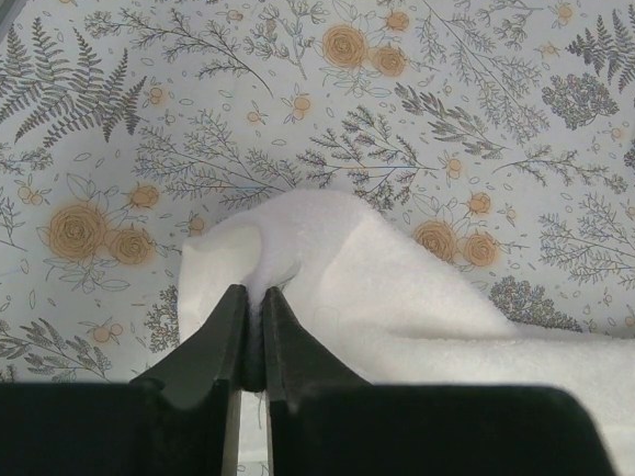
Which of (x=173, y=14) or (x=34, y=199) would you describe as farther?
(x=173, y=14)

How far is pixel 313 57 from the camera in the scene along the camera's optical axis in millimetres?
393

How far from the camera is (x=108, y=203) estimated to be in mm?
336

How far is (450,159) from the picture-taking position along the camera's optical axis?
411 mm

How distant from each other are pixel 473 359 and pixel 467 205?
0.421 feet

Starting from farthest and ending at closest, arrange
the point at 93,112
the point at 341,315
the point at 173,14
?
the point at 173,14
the point at 93,112
the point at 341,315

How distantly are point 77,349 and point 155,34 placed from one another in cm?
25.0

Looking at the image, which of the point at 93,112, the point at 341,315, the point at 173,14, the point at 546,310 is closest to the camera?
the point at 341,315

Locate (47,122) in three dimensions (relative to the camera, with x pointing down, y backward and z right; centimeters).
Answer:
(-8.8, -33.3, -20.4)

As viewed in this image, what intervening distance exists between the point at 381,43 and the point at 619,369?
0.318m

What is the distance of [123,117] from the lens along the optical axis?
0.347 m

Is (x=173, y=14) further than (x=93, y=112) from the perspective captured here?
Yes

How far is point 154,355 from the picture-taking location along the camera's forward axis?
13.01 inches

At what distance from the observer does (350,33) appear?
1.328 feet

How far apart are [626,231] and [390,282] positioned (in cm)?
25.5

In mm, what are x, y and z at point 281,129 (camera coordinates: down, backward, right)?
(-87, -377, -30)

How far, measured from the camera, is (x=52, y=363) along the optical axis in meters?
0.312

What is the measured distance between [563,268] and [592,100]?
0.160 metres

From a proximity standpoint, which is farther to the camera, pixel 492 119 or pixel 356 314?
pixel 492 119

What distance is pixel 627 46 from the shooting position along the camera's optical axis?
0.473 metres

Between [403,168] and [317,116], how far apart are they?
8.2 centimetres

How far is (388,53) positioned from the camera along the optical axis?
1.348 ft

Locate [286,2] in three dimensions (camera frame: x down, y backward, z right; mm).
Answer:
(-199, -394, -27)
